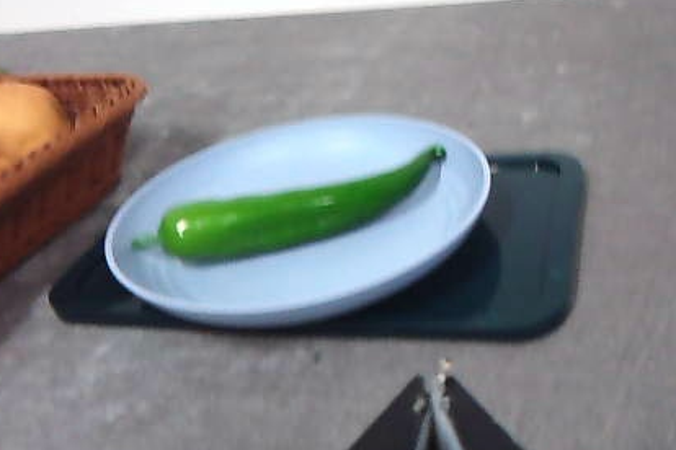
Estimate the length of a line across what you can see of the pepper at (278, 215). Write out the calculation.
Physical size ≈ 15.2 cm
Edges: (137, 248), (418, 183)
Apparent size = sqrt((418 - 137)^2 + (248 - 183)^2) = 288 px
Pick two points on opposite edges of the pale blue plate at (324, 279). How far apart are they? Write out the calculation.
Physical size ≈ 19.1 cm
Edges: (112, 268), (489, 174)
Apparent size = sqrt((489 - 112)^2 + (268 - 174)^2) = 389 px
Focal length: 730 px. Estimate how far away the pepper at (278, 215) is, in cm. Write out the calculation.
Distance = focal length * physical size / apparent size = 730 * 15.2 / 288 = 38.5 cm
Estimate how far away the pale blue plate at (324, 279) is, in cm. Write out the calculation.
Distance = focal length * physical size / apparent size = 730 * 19.1 / 389 = 35.8 cm
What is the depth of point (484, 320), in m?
0.326
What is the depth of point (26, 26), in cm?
85.2
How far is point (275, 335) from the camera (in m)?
0.346
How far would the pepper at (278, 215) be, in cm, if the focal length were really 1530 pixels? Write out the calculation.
Distance = focal length * physical size / apparent size = 1530 * 15.2 / 288 = 80.8 cm
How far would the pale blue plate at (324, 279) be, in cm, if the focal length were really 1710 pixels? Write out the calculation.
Distance = focal length * physical size / apparent size = 1710 * 19.1 / 389 = 84.0 cm
